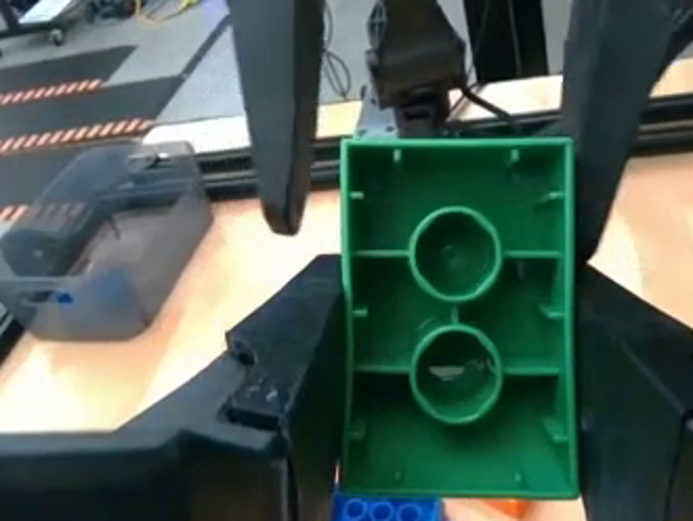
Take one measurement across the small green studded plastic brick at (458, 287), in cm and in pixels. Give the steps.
Real span ≈ 4.8 cm
Edges: (458, 141), (458, 494)
Span in the image = 494 - 141 = 353 px
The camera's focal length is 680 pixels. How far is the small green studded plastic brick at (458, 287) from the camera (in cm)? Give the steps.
Distance from the camera = focal length · real span / span in the image = 680 · 4.8 / 353 = 9.2 cm
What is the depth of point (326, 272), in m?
0.099
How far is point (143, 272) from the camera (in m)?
0.583
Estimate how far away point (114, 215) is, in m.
0.739
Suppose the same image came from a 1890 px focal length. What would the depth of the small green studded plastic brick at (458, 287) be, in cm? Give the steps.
Distance from the camera = focal length · real span / span in the image = 1890 · 4.8 / 353 = 25.7 cm
